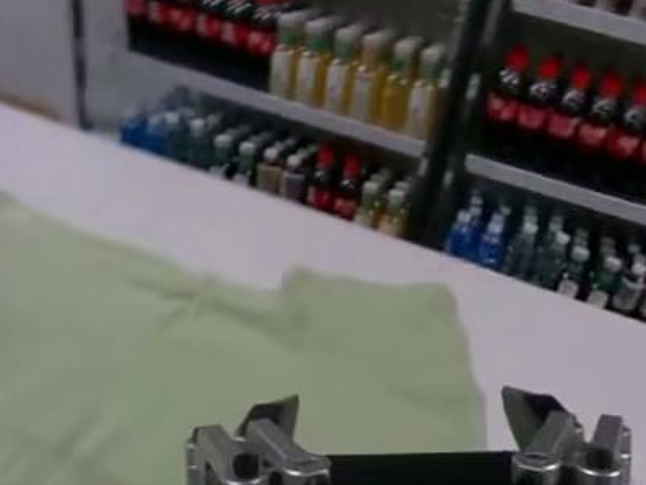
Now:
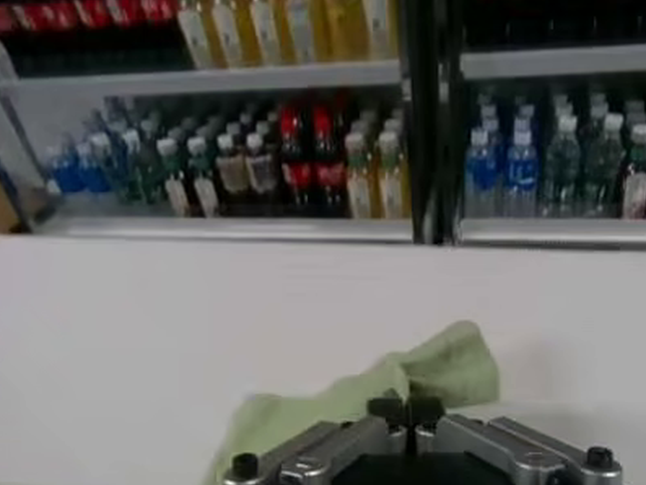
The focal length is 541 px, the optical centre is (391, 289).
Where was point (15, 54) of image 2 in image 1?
[135, 33]
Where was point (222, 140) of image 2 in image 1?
[268, 151]
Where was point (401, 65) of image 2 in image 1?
[425, 146]
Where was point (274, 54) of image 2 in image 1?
[334, 105]
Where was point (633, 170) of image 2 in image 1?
[567, 278]
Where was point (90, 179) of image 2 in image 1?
[148, 141]
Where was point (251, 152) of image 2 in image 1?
[288, 168]
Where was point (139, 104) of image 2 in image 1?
[207, 101]
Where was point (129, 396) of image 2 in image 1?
[245, 260]
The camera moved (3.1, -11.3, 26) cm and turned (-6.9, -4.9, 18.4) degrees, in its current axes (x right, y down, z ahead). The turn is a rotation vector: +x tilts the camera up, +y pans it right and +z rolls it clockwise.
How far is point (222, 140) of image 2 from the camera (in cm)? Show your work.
Same point in image 1: (268, 151)
Lens distortion: small
Corrected for the turn = (268, 151) rotated by (6.9, 4.9, -18.4) degrees = (264, 124)
Disparity in x = 264 - 222 = 42 px
Pixels from centre = 264 - 391 = -127 px
Depth = (focal length * move right - pixels from centre * move ahead) / disparity = (541 * 3.1 - (-127) * 26) / 42 = (1677.1 - (-3302)) / 42 = 4979.1 / 42 = 118.6 cm
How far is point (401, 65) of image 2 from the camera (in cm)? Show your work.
Same point in image 1: (425, 146)
Lens distortion: small
Corrected for the turn = (425, 146) rotated by (6.9, 4.9, -18.4) degrees = (413, 62)
Disparity in x = 413 - 401 = 12 px
Pixels from centre = 413 - 391 = 22 px
Depth = (focal length * move right - pixels from centre * move ahead) / disparity = (541 * 3.1 - 22 * 26) / 12 = (1677.1 - 572) / 12 = 1105.1 / 12 = 92.1 cm
